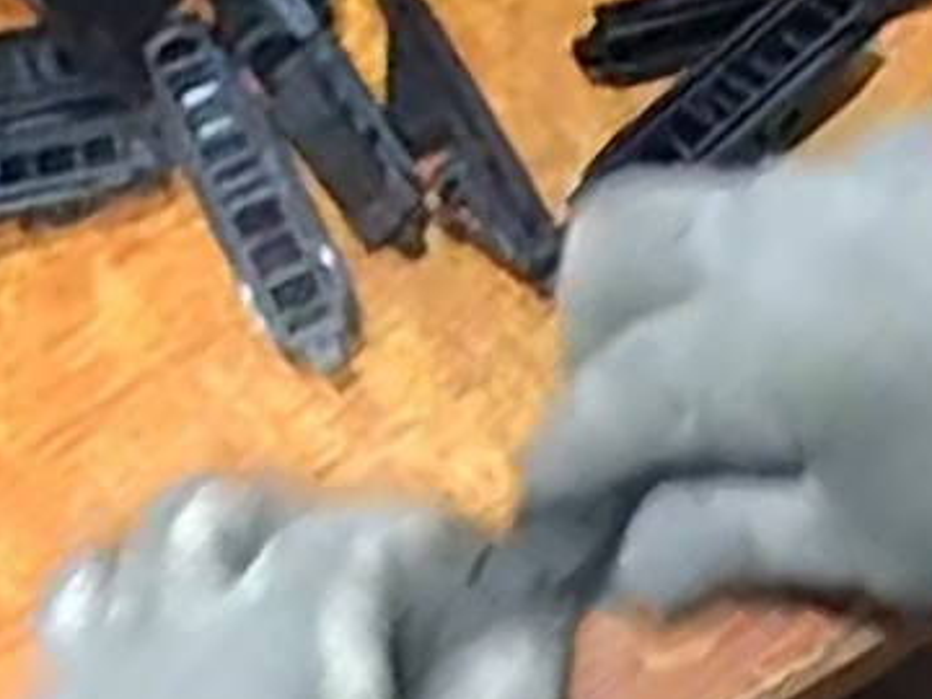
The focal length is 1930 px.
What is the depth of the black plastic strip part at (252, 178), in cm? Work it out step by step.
Edges: (166, 27), (342, 373)
Real size ≈ 8.1 cm
Apparent size = √((342 - 166)² + (373 - 27)²) = 388 px
Depth = focal length × real size / apparent size = 1930 × 8.1 / 388 = 40.3 cm
